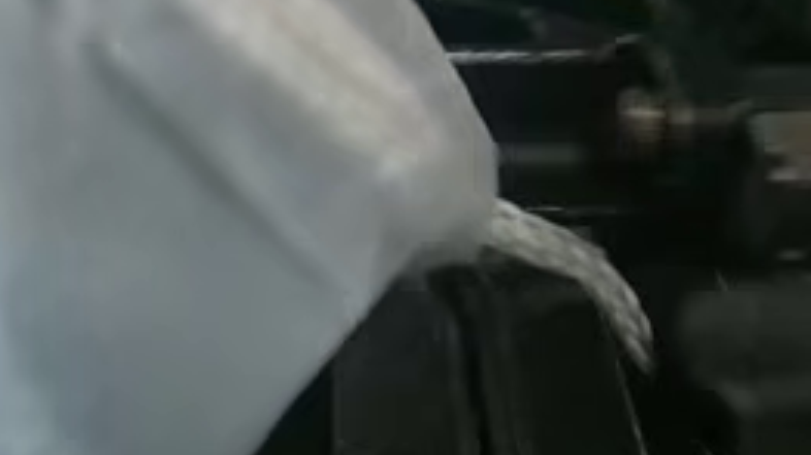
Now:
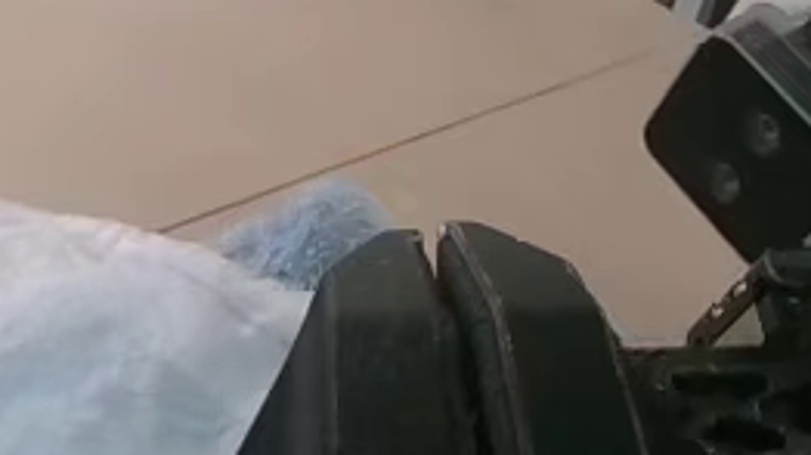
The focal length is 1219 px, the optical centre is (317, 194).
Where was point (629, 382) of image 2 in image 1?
on the gripper
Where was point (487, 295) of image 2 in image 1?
on the gripper
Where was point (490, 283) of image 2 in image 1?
on the gripper
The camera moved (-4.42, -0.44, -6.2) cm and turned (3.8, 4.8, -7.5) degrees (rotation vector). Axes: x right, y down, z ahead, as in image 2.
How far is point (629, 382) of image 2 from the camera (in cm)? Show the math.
Match in image 1: it moves with the camera, so can't triangulate
Depth ≈ 7.1 cm
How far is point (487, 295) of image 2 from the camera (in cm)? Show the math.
Match in image 1: it moves with the camera, so can't triangulate
Depth ≈ 7.7 cm
